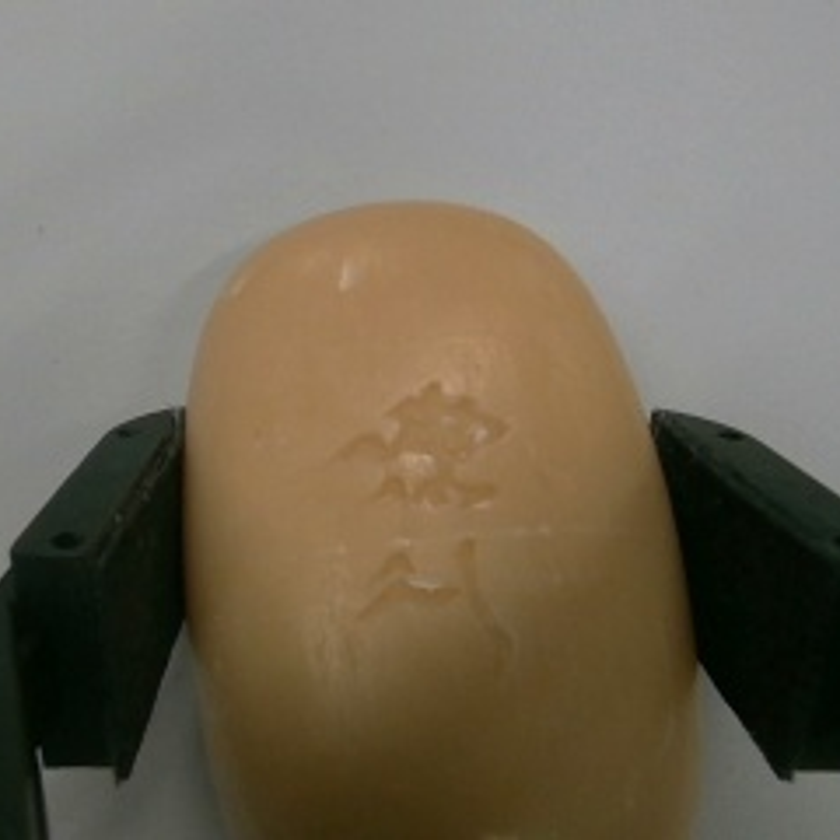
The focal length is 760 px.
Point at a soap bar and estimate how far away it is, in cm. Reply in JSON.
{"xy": [439, 610], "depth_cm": 7.2}
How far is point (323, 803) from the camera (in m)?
0.071
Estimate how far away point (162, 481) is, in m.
0.082
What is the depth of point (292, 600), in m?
0.074
